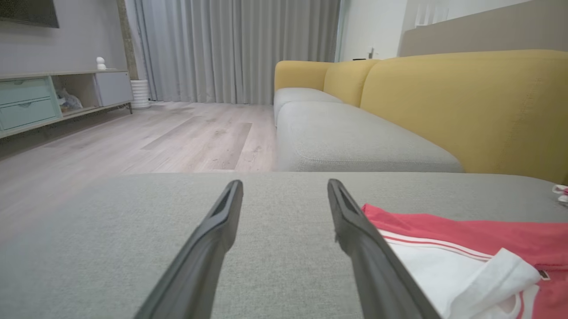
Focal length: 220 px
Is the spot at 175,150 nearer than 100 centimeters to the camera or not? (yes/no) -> no
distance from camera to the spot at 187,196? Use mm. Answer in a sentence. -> In camera coordinates, the spot at 187,196 has a depth of 341 millimeters.
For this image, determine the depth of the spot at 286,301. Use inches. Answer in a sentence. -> Looking through the camera, the spot at 286,301 is about 7.5 inches away.
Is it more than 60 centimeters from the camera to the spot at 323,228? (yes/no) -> no
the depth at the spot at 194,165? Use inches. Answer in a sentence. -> The range from the camera to the spot at 194,165 is 51.9 inches.
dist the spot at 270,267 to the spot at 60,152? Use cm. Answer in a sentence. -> Measured point to point, the spot at 270,267 and the spot at 60,152 are 193.4 centimeters apart.
